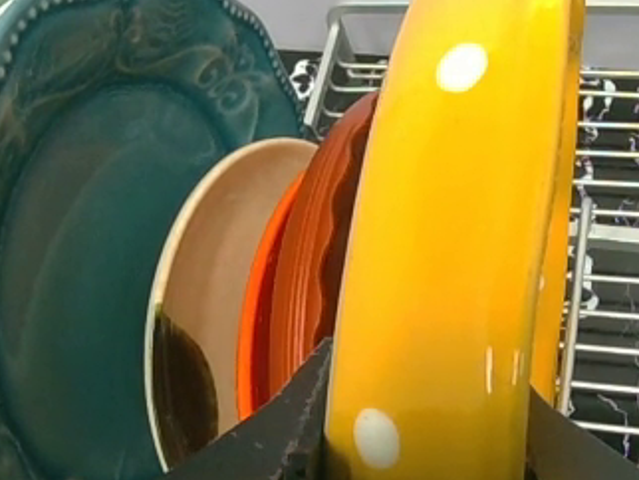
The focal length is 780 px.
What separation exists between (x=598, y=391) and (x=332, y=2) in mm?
364

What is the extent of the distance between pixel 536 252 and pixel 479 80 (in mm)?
22

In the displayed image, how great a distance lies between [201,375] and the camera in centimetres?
24.3

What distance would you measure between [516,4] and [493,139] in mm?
20

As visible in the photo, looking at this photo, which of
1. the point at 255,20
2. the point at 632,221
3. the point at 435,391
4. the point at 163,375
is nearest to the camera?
the point at 435,391

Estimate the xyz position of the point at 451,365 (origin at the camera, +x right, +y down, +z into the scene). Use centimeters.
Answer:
(1.5, 1.5, 8.9)

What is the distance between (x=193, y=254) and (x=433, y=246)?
0.159 metres

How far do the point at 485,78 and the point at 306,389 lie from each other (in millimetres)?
52

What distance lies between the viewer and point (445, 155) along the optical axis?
0.304ft

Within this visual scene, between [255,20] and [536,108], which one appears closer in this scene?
[536,108]

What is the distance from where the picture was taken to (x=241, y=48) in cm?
27.8

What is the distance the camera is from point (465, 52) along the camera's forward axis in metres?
0.096

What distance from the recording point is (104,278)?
0.240 m

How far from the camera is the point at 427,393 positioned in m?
0.089

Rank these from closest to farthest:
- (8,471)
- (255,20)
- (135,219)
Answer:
(8,471), (135,219), (255,20)

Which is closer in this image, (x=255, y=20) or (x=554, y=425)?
(x=554, y=425)

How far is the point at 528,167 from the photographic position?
9.1 cm

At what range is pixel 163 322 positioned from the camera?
9.01 inches

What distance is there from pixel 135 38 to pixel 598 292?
1.235 ft

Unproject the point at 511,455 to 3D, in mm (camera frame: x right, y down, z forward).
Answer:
(22, 25, 88)

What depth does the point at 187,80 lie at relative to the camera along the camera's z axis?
0.873 ft

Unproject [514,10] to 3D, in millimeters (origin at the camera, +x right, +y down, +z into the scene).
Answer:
(25, -29, 97)

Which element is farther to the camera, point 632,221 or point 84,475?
point 632,221
